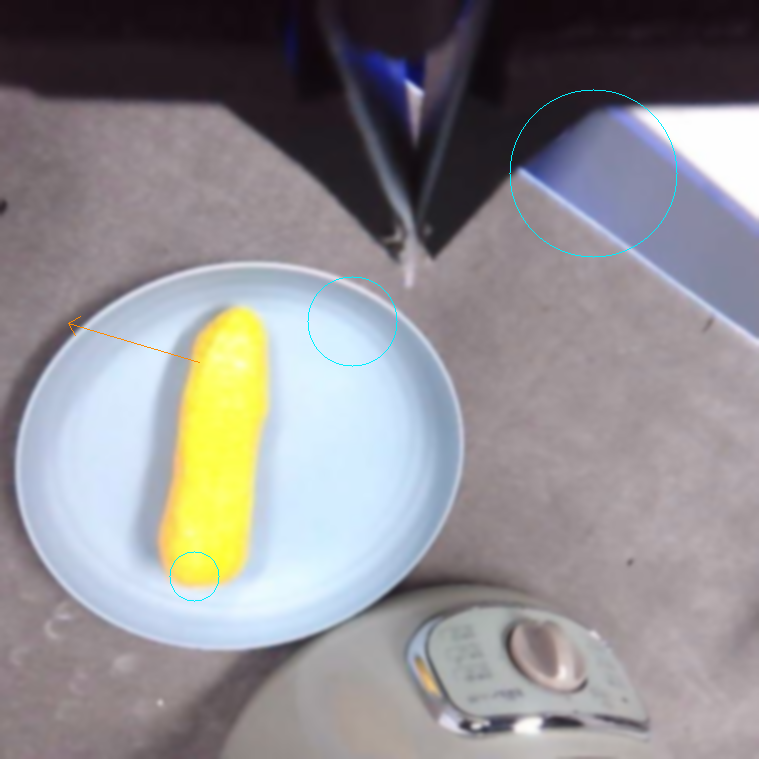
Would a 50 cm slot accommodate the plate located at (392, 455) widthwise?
Yes.
